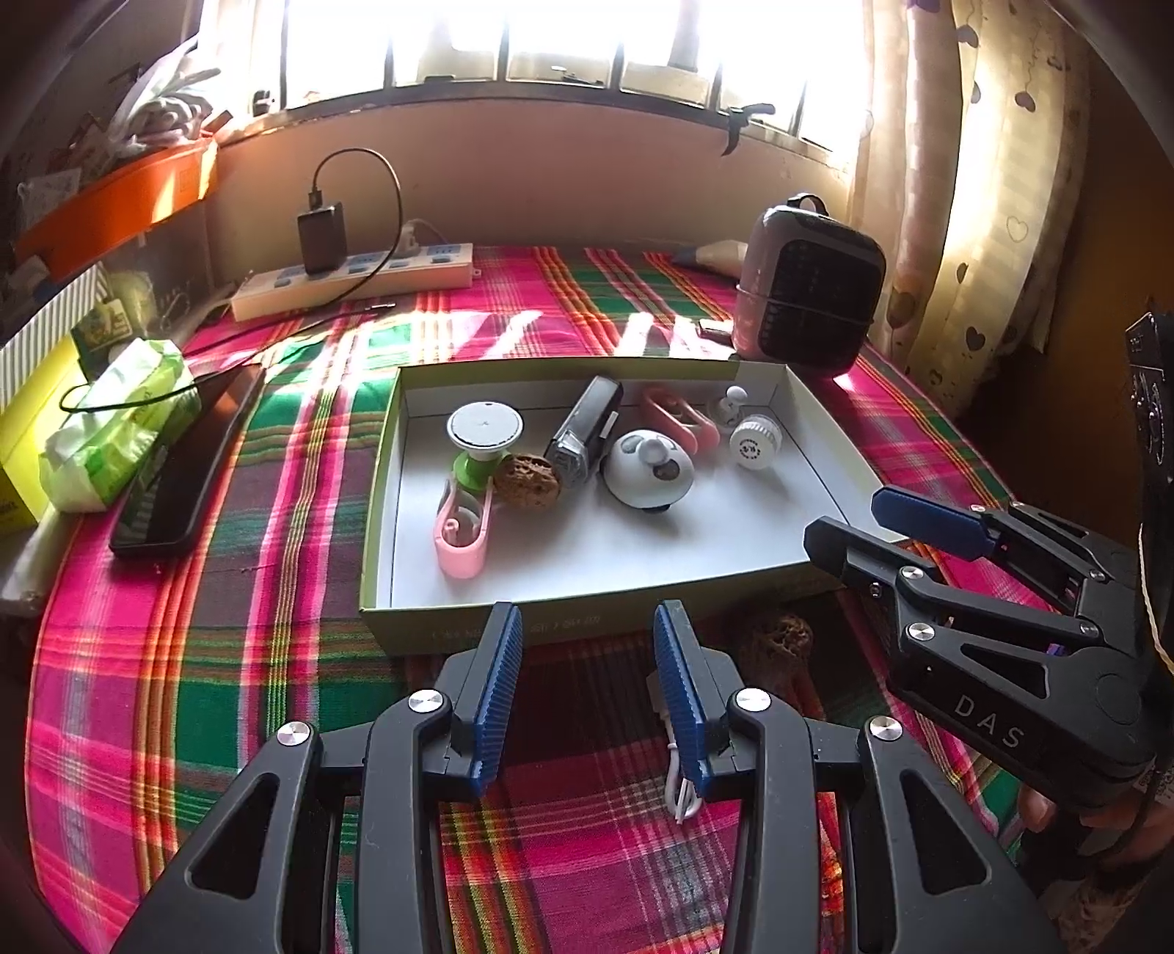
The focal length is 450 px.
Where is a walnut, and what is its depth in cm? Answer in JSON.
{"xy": [527, 481], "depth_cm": 18.7}
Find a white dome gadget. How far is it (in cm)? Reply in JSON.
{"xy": [650, 470], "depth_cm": 20.7}
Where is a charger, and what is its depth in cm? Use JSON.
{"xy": [322, 238], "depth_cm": 31.9}
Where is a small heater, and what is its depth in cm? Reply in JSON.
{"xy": [808, 301], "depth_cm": 28.0}
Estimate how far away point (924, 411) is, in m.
0.347
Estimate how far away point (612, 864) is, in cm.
11.1
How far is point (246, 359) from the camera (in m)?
0.248
